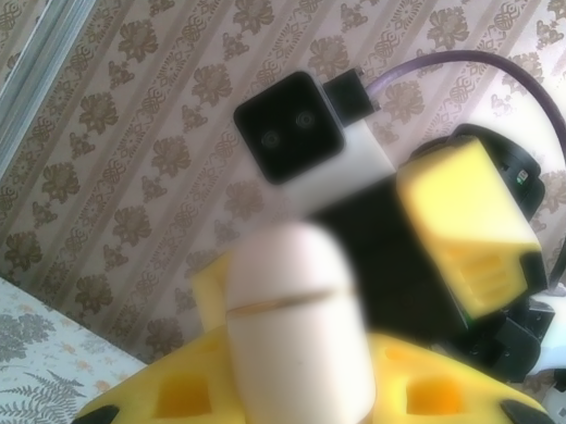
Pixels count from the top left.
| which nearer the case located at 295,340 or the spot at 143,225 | case located at 295,340 |
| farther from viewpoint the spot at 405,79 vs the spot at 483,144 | spot at 405,79 |
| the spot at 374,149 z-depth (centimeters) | 20.0 |
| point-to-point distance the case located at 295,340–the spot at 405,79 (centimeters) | 67.7 |
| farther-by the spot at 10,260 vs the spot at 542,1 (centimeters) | 10.7 |
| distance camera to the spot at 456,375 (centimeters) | 6.8 |
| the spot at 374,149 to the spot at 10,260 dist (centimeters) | 75.6 |
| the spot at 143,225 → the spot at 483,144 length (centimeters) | 59.9 |
